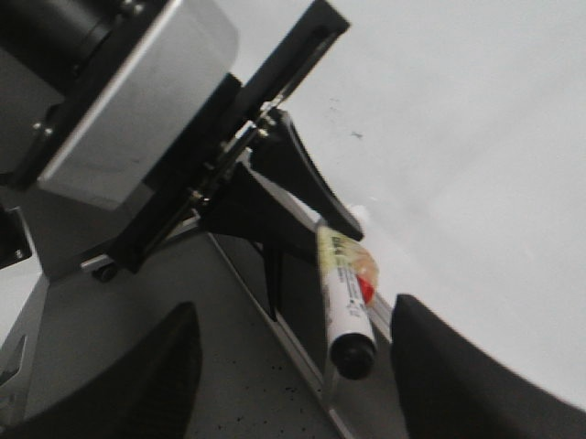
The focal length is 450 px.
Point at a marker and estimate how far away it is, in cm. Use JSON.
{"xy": [351, 337], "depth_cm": 14.4}
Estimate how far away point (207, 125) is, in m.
0.184
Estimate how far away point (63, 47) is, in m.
0.177
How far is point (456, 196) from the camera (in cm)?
31.6
